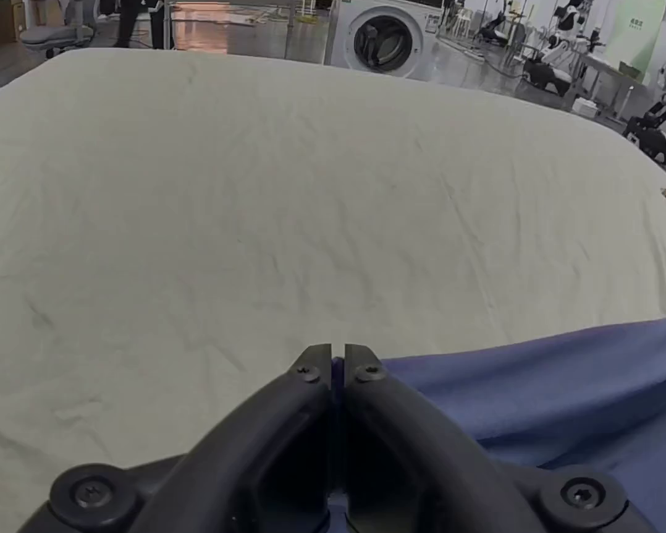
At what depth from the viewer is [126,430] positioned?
7.94 inches

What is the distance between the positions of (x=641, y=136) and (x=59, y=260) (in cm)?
471.3

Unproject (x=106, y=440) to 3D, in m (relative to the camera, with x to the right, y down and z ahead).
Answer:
(-0.151, 0.127, 0.192)

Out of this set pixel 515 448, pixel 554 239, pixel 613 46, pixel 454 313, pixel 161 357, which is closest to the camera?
pixel 515 448

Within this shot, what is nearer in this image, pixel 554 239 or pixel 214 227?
pixel 214 227

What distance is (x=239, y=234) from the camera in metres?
0.348

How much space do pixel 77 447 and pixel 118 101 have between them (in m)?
0.578

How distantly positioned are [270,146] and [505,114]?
2.175 ft

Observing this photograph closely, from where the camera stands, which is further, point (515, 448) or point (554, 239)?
point (554, 239)

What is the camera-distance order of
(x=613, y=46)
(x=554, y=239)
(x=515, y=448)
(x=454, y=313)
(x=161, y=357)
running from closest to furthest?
1. (x=515, y=448)
2. (x=161, y=357)
3. (x=454, y=313)
4. (x=554, y=239)
5. (x=613, y=46)

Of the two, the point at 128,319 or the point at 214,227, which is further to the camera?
the point at 214,227

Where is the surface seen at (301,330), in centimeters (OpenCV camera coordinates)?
(-2.6, 5.3, 28.9)

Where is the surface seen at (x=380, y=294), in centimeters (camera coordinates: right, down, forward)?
(4.4, 2.7, 32.7)

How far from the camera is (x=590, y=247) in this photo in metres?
0.429

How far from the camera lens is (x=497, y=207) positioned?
1.510 feet

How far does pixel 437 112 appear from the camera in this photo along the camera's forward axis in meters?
0.696

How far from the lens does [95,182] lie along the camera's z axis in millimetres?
355

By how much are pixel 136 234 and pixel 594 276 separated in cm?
55.2

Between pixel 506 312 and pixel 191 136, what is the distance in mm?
472

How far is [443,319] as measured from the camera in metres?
0.319

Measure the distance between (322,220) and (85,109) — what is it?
486 millimetres

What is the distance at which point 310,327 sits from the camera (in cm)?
29.2

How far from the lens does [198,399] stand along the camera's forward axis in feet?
0.759
